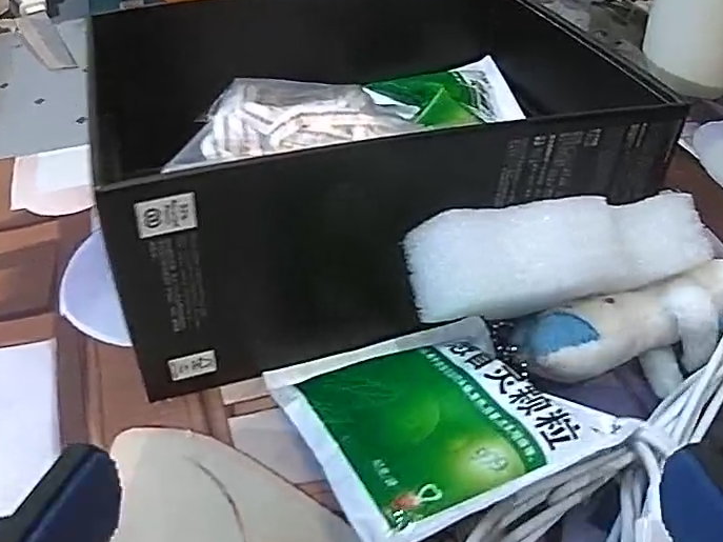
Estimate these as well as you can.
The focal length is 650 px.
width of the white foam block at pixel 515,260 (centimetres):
2.6
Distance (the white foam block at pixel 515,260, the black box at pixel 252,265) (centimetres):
6.4
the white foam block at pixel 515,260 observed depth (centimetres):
15.0
